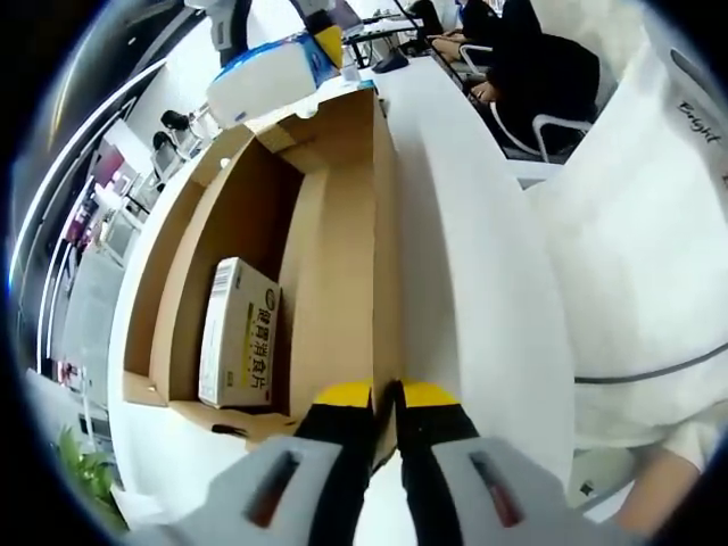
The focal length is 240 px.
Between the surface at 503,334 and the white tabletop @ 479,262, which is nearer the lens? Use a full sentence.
For the white tabletop @ 479,262 versus the surface at 503,334, closer to the camera is the surface at 503,334.
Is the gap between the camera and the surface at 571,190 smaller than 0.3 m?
Yes
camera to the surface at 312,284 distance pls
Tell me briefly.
The surface at 312,284 sits 0.221 m from the camera.
